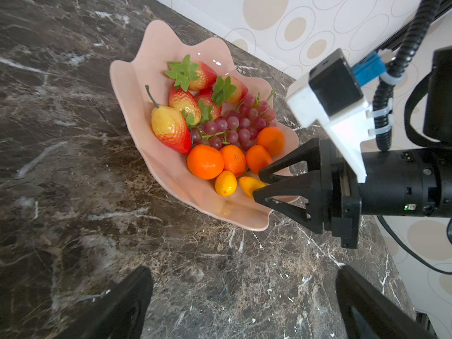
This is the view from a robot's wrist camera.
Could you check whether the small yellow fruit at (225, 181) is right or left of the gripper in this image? Left
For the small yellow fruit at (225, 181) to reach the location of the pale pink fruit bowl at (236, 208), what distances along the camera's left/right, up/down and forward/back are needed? Right 0.013 m, then down 0.028 m, then back 0.009 m
